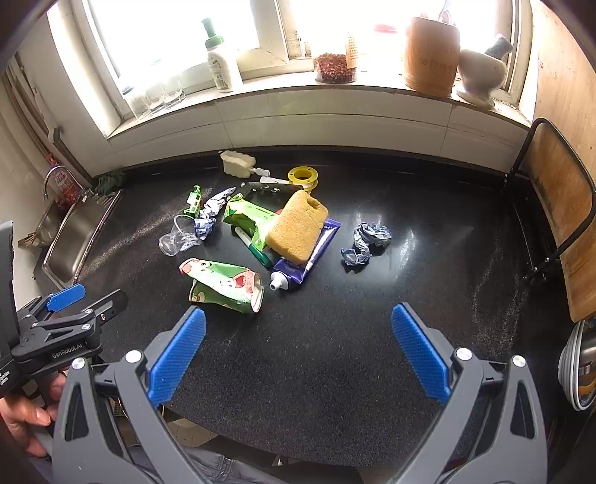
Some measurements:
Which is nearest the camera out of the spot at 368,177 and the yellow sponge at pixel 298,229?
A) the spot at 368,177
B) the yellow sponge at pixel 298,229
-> B) the yellow sponge at pixel 298,229
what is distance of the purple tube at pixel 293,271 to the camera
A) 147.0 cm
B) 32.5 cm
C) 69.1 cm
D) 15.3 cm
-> B) 32.5 cm
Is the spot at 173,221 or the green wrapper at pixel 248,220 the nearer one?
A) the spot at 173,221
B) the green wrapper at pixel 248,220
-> B) the green wrapper at pixel 248,220
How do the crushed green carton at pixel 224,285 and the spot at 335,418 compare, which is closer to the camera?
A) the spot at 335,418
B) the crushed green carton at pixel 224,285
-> A) the spot at 335,418
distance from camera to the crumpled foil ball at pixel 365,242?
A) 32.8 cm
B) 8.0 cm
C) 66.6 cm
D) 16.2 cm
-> A) 32.8 cm
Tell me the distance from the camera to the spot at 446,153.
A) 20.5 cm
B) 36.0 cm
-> B) 36.0 cm
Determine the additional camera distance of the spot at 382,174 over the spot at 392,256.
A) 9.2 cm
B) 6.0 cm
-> A) 9.2 cm
